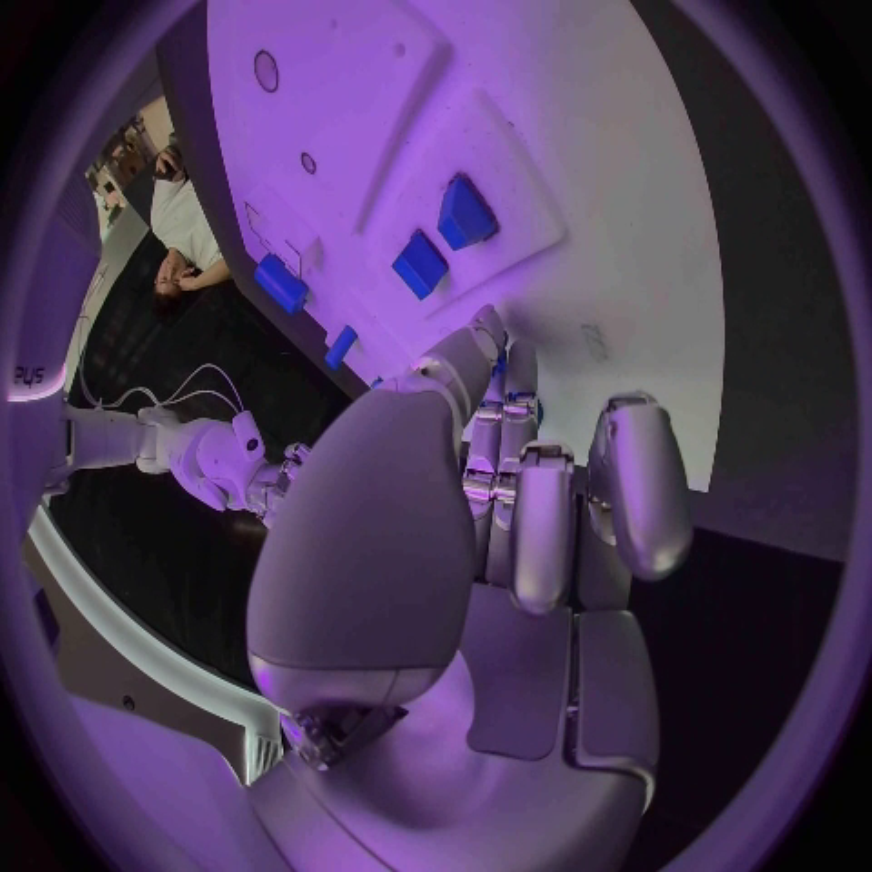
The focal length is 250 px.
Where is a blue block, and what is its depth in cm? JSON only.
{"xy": [418, 264], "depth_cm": 10.3}
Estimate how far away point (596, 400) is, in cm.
13.1
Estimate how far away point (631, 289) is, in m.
0.074
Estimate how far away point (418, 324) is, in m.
0.180
